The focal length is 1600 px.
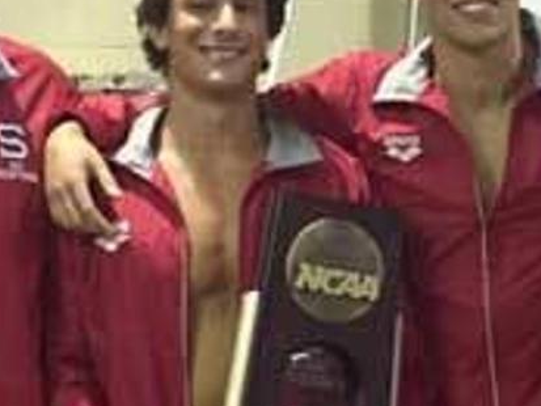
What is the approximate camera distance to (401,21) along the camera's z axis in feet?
16.0

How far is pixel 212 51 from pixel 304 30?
8.01 feet

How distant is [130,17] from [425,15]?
1.65 meters

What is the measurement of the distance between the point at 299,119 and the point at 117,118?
26 cm

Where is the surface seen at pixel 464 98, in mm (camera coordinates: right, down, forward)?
(267, -143, 2205)

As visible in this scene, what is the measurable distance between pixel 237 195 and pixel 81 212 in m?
0.21

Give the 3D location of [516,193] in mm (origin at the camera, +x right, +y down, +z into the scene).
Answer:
(325, -13, 2113)

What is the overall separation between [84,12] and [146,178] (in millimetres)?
1759

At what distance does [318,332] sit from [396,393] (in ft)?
0.45

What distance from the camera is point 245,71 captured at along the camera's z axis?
2076 millimetres

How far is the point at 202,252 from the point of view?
6.77 feet

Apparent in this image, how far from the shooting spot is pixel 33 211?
2.09 metres

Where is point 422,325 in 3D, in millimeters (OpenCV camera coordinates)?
(205, 165, 2164)

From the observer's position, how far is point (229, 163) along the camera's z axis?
2.12 metres

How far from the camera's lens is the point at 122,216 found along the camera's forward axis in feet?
6.66

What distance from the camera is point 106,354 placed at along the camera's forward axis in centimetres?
202

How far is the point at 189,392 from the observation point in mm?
2030

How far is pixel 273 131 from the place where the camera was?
2.12 m
